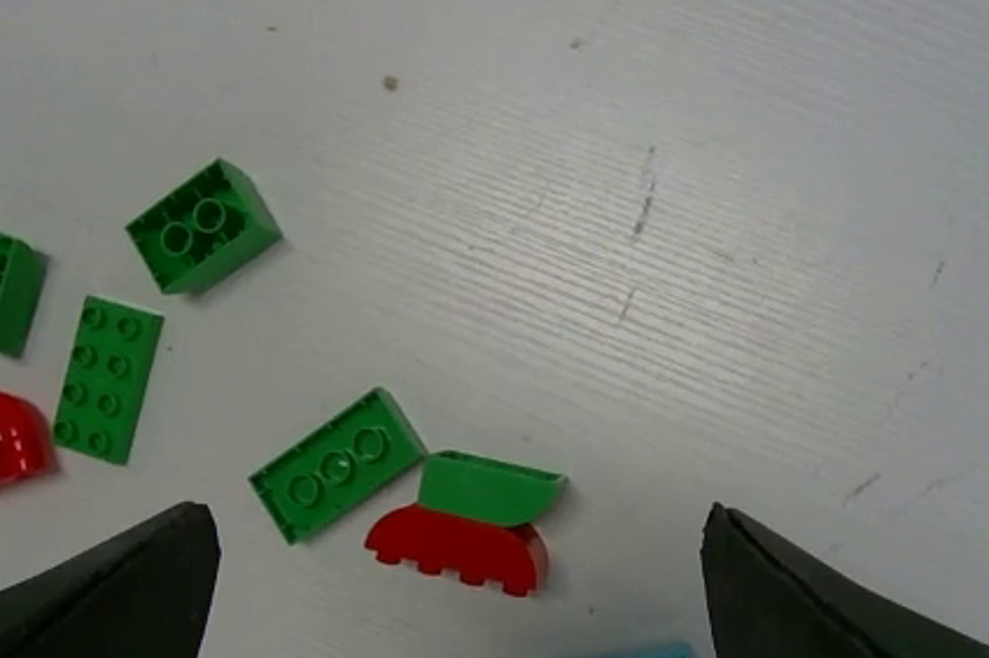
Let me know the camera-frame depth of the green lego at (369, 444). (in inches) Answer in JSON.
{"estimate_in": 13.8}

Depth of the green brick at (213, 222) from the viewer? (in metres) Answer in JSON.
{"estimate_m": 0.356}

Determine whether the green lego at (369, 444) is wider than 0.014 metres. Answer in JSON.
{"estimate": true}

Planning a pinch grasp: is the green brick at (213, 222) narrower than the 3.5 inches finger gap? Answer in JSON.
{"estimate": true}

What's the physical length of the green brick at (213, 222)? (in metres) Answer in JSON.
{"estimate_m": 0.051}

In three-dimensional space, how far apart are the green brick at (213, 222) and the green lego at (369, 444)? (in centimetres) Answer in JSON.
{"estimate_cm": 10.6}

